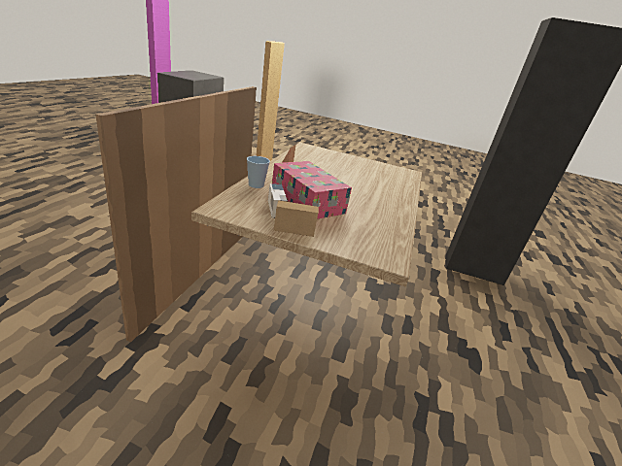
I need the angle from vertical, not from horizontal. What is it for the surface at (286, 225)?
0°.
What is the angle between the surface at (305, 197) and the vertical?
0°.
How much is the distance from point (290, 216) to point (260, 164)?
28.8 centimetres.
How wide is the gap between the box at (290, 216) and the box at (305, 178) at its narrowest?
5.4 centimetres.
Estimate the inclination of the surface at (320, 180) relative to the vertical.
90°.
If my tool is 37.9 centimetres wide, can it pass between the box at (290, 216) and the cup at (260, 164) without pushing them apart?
No.
